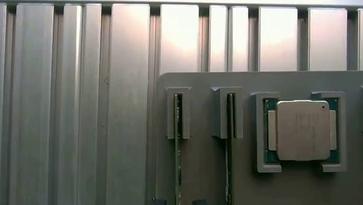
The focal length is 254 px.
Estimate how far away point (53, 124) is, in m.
0.205
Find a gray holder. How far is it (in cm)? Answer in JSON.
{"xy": [203, 169], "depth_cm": 19.3}
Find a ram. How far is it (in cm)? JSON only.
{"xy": [178, 150], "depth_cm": 18.1}
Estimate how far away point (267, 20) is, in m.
0.204
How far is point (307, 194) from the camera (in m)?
0.191
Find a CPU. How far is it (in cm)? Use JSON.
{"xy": [302, 130], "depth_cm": 17.9}
